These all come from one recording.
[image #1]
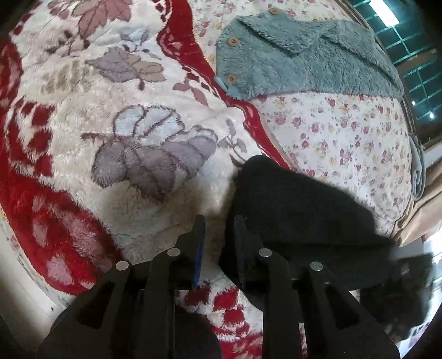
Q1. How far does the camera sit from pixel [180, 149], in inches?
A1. The depth of pixel [180, 149] is 6.4 inches.

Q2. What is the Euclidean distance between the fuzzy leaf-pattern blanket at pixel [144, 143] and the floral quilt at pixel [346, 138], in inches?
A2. The vector from the fuzzy leaf-pattern blanket at pixel [144, 143] to the floral quilt at pixel [346, 138] has a length of 21.9 inches.

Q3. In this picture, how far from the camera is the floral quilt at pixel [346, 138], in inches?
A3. The z-distance from the camera to the floral quilt at pixel [346, 138] is 16.6 inches.

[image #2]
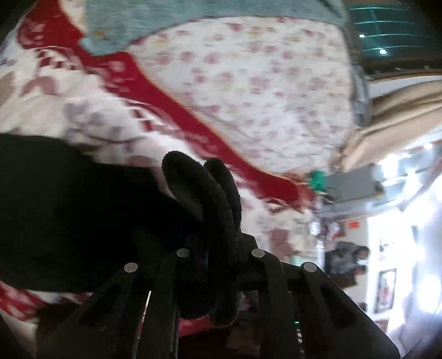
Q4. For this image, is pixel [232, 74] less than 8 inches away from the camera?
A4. no

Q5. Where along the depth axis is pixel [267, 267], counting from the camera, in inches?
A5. Pixel [267, 267] is at a depth of 2.7 inches.

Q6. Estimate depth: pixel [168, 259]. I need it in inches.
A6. The z-distance from the camera to pixel [168, 259] is 2.9 inches.

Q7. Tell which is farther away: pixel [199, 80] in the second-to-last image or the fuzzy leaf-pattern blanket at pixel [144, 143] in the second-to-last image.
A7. Of the two, pixel [199, 80] in the second-to-last image and the fuzzy leaf-pattern blanket at pixel [144, 143] in the second-to-last image, the farther is pixel [199, 80] in the second-to-last image.

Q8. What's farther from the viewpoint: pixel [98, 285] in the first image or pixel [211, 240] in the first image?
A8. Seen from the camera, of pixel [98, 285] in the first image and pixel [211, 240] in the first image the further one is pixel [211, 240] in the first image.

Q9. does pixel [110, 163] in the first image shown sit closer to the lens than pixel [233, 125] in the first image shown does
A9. yes

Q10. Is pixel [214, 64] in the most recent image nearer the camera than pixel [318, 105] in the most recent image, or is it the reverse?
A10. Checking pixel [214, 64] in the most recent image against pixel [318, 105] in the most recent image, the one with less depth is pixel [214, 64] in the most recent image.

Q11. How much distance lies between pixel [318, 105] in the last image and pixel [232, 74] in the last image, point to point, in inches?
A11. The segment joining pixel [318, 105] in the last image and pixel [232, 74] in the last image has a length of 13.9 inches.

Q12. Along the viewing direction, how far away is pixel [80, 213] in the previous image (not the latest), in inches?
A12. Measured from the camera, pixel [80, 213] in the previous image (not the latest) is 3.7 inches away.

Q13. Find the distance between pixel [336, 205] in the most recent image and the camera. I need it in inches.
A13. The distance between the camera and pixel [336, 205] in the most recent image comes out to 41.8 inches.

